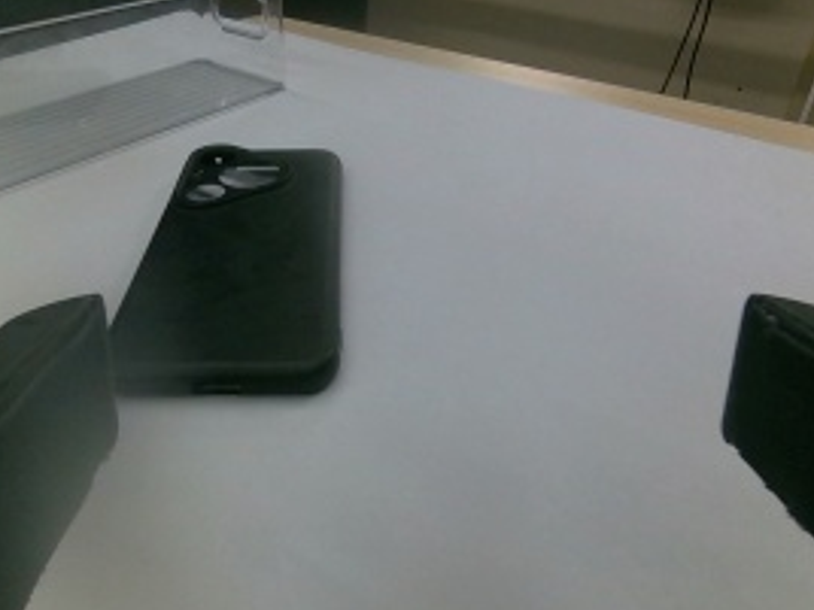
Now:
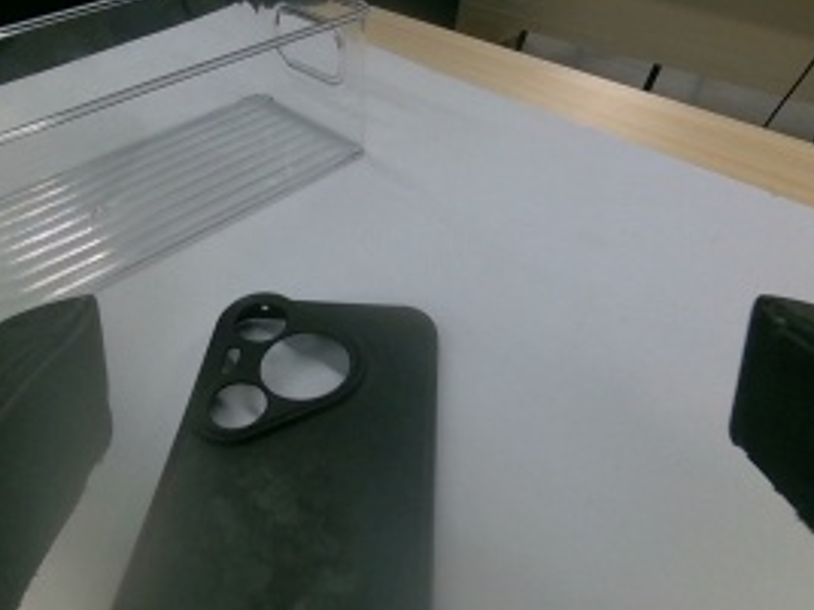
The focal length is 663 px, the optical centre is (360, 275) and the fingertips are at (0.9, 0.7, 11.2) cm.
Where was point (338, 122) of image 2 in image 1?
[263, 69]
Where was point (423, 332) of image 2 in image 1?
[331, 159]
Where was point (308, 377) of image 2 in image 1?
[251, 179]
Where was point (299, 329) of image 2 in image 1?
[244, 163]
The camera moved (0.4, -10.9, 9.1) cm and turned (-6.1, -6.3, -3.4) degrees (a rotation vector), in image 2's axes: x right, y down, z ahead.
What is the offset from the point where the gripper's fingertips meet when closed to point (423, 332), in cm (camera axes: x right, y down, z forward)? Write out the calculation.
Match in image 1: (331, 159)
Lens distortion: small
Corrected for the turn = (331, 159) rotated by (6.1, 6.3, 3.4) degrees = (413, 85)
Disparity in y = 85 - 332 = -247 px
Pixels from centre = 85 - 275 = -190 px
Depth = (focal length * move down - pixels from centre * move ahead) / disparity = (663 * (-10.9) - (-190) * 9.1) / (-247) = (-7226.7 - (-1729)) / (-247) = -5497.7 / (-247) = 22.3 cm
Right of the camera = (x - centre x) * depth / focal length = (423 - 360) * 22.3 / 663 = 2.1 cm
Down from the camera = (y - centre y) * depth / focal length = (332 - 275) * 22.3 / 663 = 1.9 cm
Offset = (right, down, depth) - fingertips = (2.1, 1.9, 22.3) - (0.9, 0.7, 11.2) = (1.2, 1.2, 11.1) cm
Between the fingers? no
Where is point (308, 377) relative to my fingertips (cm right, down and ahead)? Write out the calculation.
Match in image 1: (251, 179)
Lens distortion: small
Corrected for the turn = (251, 179) rotated by (6.1, 6.3, 3.4) degrees = (331, 103)
Disparity in y = 103 - 377 = -274 px
Pixels from centre = 103 - 275 = -172 px
Depth = (focal length * move down - pixels from centre * move ahead) / disparity = (663 * (-10.9) - (-172) * 9.1) / (-274) = (-7226.7 - (-1565.2)) / (-274) = -5661.5 / (-274) = 20.7 cm
Right of the camera = (x - centre x) * depth / focal length = (308 - 360) * 20.7 / 663 = -1.6 cm
Down from the camera = (y - centre y) * depth / focal length = (377 - 275) * 20.7 / 663 = 3.2 cm
Offset = (right, down, depth) - fingertips = (-1.6, 3.2, 20.7) - (0.9, 0.7, 11.2) = (-2.5, 2.5, 9.5) cm
Between the fingers? no
